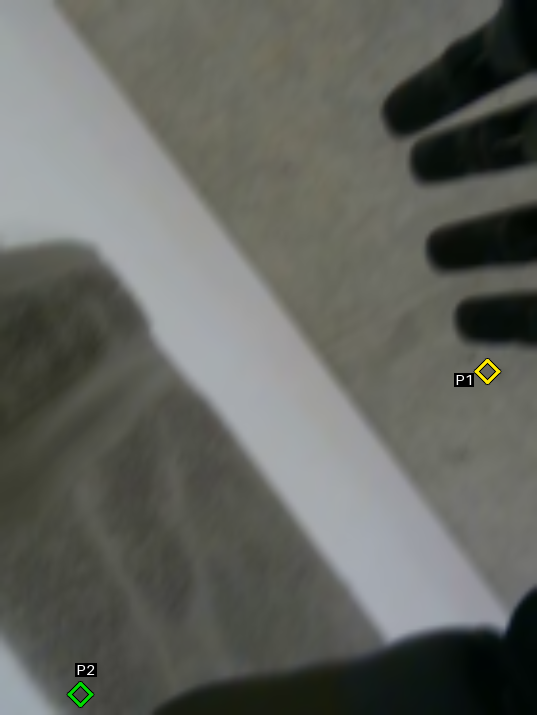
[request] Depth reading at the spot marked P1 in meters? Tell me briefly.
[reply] 0.696 m.
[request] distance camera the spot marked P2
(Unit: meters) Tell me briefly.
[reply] I'd estimate 0.201 m.
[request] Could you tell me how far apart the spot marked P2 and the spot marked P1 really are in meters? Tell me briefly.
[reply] Roughly 0.603 m in a straight line.
